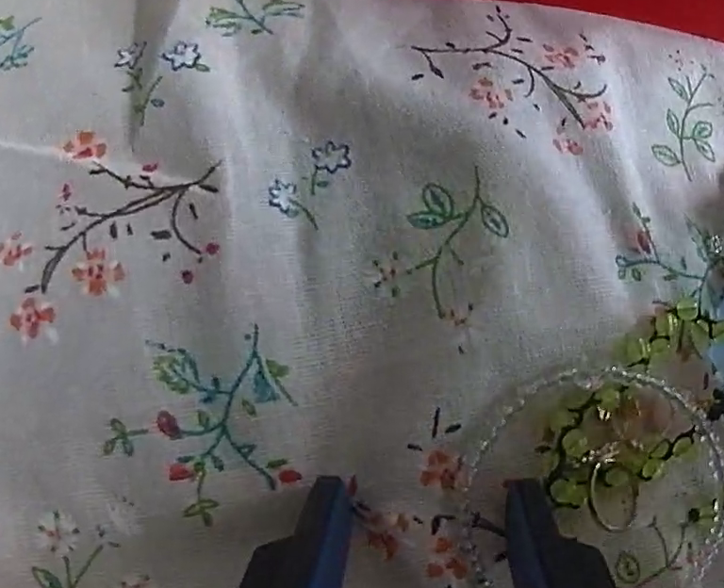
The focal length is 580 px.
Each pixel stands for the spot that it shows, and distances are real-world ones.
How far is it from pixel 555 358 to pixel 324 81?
0.09 metres

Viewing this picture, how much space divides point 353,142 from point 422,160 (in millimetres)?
17

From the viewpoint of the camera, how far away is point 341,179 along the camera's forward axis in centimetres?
13.0

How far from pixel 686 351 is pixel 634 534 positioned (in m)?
0.05

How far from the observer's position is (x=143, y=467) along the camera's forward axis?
0.354ft

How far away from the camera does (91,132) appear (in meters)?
0.13

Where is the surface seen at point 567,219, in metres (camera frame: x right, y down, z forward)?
(0.048, -0.018, 0.131)

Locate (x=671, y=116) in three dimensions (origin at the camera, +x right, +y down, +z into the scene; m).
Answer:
(0.087, -0.054, 0.145)

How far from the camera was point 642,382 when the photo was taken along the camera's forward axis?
0.396 ft

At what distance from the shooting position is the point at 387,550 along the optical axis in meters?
0.11

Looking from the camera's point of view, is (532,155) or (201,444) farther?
(532,155)

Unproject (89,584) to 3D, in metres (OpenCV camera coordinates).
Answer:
(-0.058, 0.057, 0.099)

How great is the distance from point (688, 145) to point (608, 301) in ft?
0.20

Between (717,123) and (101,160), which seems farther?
(717,123)

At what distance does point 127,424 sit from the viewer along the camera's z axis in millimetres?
110

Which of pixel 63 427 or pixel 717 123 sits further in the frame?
pixel 717 123

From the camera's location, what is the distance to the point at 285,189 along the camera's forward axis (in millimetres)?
128

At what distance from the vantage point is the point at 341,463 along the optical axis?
112 mm

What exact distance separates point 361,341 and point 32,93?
0.11m

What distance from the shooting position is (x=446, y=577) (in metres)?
0.10
